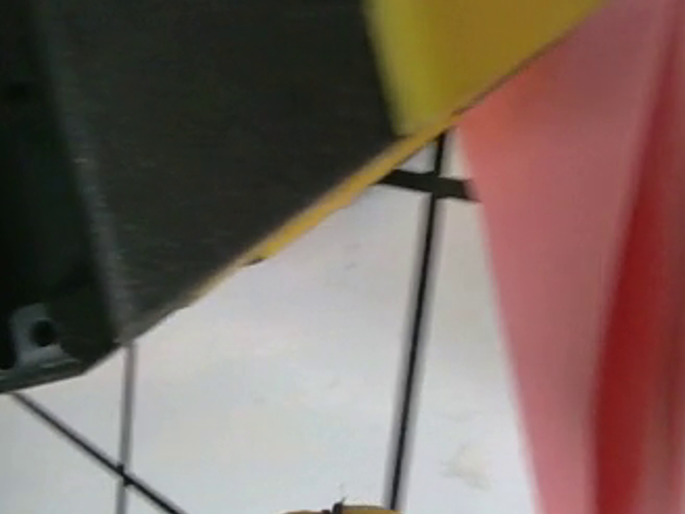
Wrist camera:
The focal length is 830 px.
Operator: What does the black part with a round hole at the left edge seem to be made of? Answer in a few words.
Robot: Probably black plastic
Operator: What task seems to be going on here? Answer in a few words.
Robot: Unclear, perhaps handling objects on a table
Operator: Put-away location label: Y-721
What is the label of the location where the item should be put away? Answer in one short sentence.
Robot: The item should be put away at Y-721.
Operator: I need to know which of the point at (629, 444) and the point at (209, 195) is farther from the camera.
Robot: point at (629, 444)
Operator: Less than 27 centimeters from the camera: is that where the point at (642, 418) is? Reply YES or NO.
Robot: YES
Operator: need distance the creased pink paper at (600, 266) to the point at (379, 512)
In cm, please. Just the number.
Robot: 6.4
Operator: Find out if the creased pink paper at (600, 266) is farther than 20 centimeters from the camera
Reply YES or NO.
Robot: NO
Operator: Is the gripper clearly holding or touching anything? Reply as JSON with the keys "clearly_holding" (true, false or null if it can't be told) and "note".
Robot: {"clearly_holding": null, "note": "The view is too close and blurry to tell what is being held or touched"}
